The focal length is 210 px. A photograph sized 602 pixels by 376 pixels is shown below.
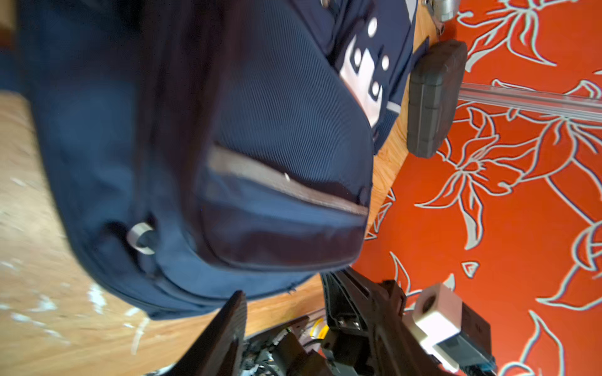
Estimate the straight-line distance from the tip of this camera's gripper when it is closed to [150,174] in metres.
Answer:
0.10

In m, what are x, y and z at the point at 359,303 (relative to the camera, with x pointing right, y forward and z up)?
(0.054, 0.211, -0.114)

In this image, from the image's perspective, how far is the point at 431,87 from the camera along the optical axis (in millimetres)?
437

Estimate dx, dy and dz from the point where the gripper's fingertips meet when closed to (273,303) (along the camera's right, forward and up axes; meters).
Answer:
(-0.062, 0.330, -0.179)

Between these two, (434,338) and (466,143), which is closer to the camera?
(434,338)

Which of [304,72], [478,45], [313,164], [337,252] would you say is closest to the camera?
[304,72]

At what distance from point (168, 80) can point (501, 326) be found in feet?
2.52

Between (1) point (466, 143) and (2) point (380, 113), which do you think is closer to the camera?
(2) point (380, 113)

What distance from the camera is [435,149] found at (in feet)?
1.89

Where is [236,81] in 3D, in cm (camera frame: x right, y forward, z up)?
(-3.9, 11.8, 5.2)

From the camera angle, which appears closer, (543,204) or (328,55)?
(328,55)

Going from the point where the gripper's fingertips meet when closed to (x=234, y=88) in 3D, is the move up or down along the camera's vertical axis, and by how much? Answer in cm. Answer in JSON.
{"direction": "up", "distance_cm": 9.9}

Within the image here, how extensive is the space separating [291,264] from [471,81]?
0.75 m

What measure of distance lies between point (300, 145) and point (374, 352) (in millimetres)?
122

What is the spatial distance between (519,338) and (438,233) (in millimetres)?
257

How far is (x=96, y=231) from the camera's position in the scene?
0.12m

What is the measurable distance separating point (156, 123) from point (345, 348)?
9.85 inches

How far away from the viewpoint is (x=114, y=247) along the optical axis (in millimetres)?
126

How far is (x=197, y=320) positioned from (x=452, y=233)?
2.119ft

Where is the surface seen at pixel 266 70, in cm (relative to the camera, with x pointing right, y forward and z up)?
(-2.4, 13.0, 6.4)

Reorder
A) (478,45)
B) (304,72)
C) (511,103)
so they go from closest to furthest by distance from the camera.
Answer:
(304,72) < (478,45) < (511,103)

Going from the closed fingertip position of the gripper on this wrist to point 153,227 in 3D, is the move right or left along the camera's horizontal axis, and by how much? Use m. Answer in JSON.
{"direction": "left", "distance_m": 0.085}

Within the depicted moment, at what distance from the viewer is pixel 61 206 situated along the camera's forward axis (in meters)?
0.11

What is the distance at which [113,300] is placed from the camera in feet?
0.70

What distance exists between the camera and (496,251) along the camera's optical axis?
53.7 centimetres

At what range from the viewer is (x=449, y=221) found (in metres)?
0.61

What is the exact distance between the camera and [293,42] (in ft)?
0.46
